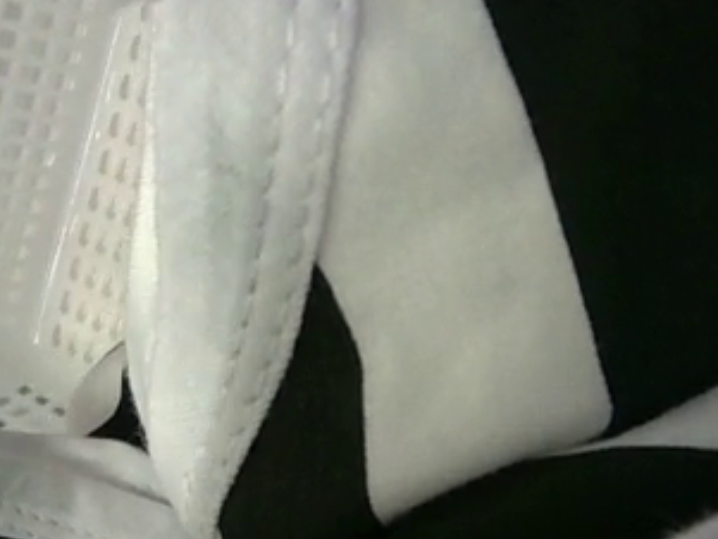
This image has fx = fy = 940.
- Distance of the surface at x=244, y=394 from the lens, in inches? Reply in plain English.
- In camera coordinates, the surface at x=244, y=394 has a depth of 3.3 in.
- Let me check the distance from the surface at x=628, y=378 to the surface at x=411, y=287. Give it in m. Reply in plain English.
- Taking depth into account, the surface at x=628, y=378 and the surface at x=411, y=287 are 0.024 m apart.
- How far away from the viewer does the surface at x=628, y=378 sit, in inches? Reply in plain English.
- The z-distance from the camera to the surface at x=628, y=378 is 3.6 in.
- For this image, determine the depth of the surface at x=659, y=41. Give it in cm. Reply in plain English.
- Relative to the camera, the surface at x=659, y=41 sits at a depth of 8.9 cm.
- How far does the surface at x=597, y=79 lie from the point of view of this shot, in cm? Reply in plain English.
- Along the camera's viewing axis, the surface at x=597, y=79 is 8.7 cm out.
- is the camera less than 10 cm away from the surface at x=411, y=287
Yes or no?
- yes
